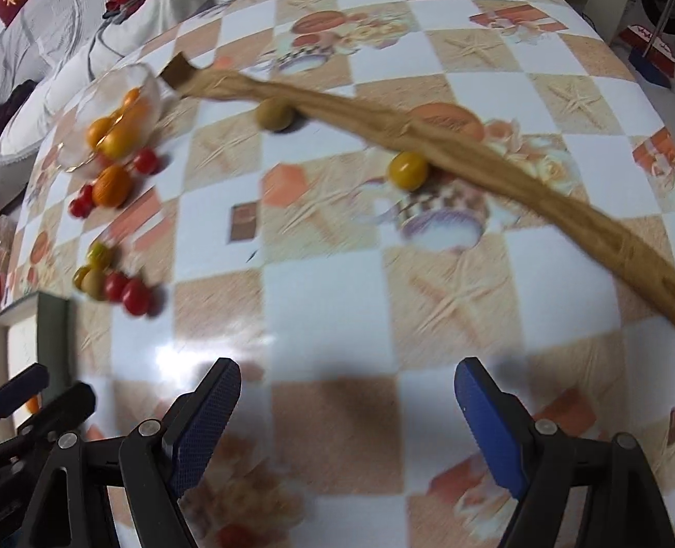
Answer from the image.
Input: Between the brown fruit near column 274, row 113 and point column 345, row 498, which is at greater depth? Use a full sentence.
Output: From the camera's viewpoint, the farther of the brown fruit near column 274, row 113 and point column 345, row 498 is the brown fruit near column 274, row 113.
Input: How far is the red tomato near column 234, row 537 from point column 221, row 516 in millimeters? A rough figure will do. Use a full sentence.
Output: Measured point to point, the red tomato near column 234, row 537 and point column 221, row 516 are 17 millimetres apart.
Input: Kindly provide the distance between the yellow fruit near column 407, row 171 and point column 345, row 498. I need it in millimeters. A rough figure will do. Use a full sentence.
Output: The distance from the yellow fruit near column 407, row 171 to point column 345, row 498 is 171 millimetres.
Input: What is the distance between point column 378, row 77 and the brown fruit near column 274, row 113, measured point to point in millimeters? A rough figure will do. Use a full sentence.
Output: The vector from point column 378, row 77 to the brown fruit near column 274, row 113 has a length of 80 millimetres.
